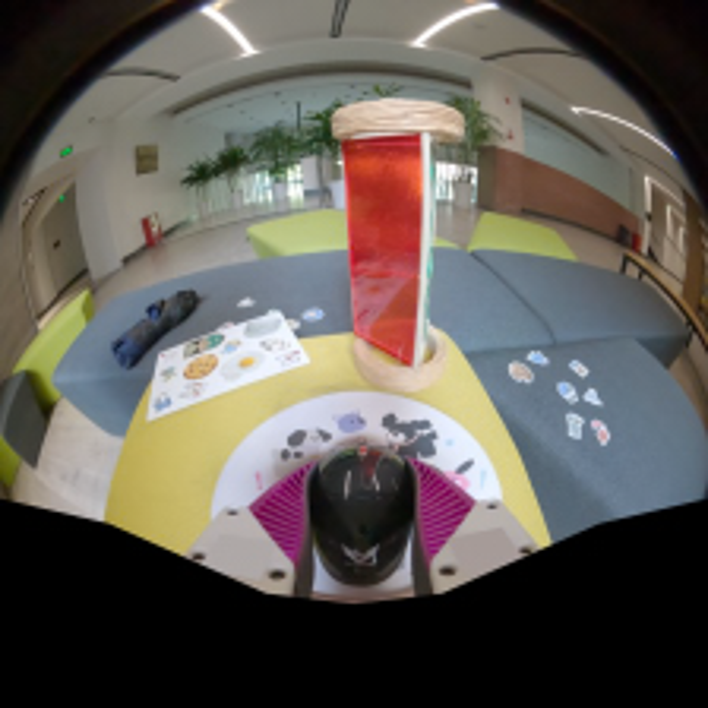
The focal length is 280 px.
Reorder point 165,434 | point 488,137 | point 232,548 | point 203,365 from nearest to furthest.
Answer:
1. point 232,548
2. point 165,434
3. point 203,365
4. point 488,137

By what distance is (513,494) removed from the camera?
0.582 feet

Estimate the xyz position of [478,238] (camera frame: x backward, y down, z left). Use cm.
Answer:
(-87.2, -41.8, -45.2)

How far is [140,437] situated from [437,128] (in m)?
0.395

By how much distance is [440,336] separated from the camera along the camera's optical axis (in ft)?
0.968

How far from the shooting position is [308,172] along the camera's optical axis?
405.6 cm

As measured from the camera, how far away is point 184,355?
0.335 m

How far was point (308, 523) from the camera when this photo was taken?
90 millimetres

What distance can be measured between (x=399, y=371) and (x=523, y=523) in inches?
7.21

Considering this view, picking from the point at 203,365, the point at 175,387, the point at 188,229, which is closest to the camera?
the point at 175,387

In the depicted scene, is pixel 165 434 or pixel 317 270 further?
pixel 317 270

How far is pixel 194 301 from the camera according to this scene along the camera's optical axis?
52.9 centimetres

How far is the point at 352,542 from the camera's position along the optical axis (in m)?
0.102

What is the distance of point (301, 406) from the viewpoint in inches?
10.15

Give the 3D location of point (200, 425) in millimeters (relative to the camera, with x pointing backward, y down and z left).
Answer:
(-244, 73, 157)

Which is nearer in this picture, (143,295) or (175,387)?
(175,387)

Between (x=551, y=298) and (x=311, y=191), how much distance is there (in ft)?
16.080

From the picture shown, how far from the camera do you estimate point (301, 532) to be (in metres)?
0.083

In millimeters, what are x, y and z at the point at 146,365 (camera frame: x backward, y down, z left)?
(-409, 22, 389)

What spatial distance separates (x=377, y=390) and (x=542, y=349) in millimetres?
307

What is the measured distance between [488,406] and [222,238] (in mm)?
3517

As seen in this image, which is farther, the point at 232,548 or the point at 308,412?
the point at 308,412

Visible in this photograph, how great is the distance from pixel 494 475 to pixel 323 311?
383 millimetres
